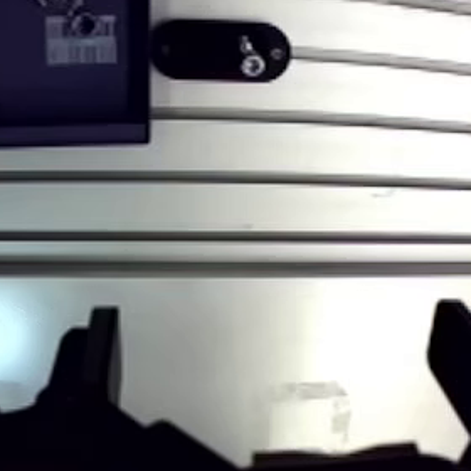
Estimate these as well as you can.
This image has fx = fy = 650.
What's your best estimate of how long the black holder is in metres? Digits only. 0.102
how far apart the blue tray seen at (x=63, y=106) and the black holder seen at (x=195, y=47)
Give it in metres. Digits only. 0.108
